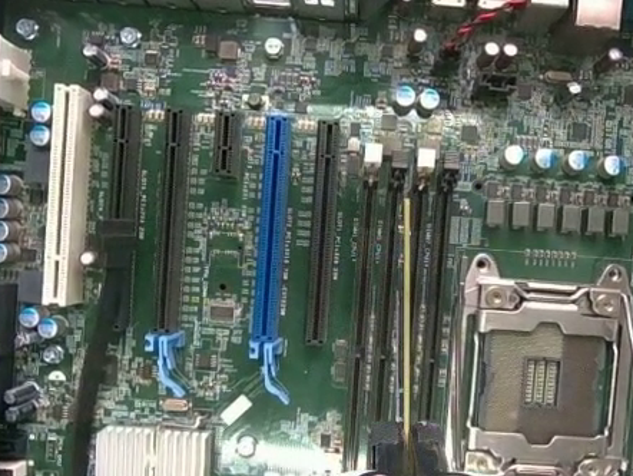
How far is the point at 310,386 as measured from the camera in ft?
0.769

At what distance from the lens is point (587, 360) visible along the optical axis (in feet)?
0.734

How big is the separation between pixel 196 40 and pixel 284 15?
0.123 ft

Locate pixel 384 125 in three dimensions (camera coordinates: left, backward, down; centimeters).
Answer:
(-2.8, -23.4, -4.6)

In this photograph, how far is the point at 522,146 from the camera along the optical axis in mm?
230

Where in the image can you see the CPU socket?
(543, 376)

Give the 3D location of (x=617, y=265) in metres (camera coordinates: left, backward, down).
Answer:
(-0.127, -0.225, 0.012)

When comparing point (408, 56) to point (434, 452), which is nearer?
point (434, 452)

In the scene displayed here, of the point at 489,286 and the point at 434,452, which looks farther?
the point at 489,286

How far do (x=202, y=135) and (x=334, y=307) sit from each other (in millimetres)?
89

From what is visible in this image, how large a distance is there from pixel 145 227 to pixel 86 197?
0.026 metres

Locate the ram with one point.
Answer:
(407, 333)

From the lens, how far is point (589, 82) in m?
0.230

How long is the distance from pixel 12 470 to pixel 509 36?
271mm

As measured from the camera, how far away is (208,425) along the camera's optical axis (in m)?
0.237

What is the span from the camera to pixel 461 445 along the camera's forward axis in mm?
226

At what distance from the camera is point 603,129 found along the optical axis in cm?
22.9

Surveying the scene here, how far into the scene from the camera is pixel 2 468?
236mm
